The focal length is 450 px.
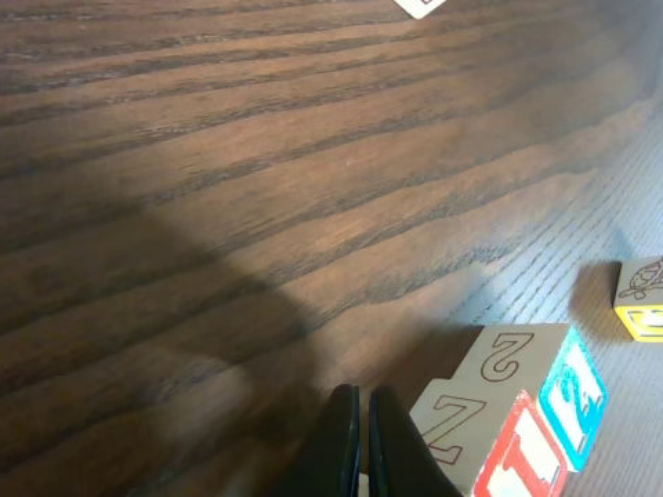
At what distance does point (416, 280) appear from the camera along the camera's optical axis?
13.3 cm

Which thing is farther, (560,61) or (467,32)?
(560,61)

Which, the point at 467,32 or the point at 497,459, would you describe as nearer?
the point at 497,459

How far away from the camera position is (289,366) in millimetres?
105

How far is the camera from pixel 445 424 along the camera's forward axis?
0.356ft

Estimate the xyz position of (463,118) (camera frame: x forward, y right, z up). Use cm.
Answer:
(16.0, 4.8, 4.7)

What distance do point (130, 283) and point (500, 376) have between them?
95mm

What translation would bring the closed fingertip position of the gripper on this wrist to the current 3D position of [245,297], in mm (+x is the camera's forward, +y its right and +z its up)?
(7, -24, 23)

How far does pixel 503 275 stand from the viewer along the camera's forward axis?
0.159 metres

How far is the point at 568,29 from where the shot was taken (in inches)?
8.84

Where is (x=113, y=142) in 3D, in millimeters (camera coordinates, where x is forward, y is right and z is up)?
(91, -43, 21)

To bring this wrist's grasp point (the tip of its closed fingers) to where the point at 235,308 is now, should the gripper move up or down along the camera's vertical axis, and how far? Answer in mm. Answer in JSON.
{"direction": "up", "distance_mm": 21}

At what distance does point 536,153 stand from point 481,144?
0.039 m

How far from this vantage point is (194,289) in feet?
0.314

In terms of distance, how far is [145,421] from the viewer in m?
0.087

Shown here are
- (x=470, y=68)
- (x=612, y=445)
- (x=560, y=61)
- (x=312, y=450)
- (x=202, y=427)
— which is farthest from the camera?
(x=560, y=61)

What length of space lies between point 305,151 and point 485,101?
0.090 meters

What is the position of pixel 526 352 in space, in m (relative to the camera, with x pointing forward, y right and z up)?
(0.124, 0.056, -0.030)

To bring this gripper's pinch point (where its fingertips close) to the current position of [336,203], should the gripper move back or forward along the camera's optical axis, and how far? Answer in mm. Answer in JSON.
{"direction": "forward", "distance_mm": 25}

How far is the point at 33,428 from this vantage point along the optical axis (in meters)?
0.077

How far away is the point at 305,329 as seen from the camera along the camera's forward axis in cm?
10.9

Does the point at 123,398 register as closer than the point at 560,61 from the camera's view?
Yes

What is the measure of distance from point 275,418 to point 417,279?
2.28 inches

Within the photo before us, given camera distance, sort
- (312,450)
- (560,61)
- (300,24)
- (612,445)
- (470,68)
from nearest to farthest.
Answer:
(312,450)
(300,24)
(470,68)
(612,445)
(560,61)

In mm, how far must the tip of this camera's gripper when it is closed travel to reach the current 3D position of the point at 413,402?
37

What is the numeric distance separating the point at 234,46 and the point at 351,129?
3.7cm

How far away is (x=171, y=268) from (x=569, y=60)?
22.3 cm
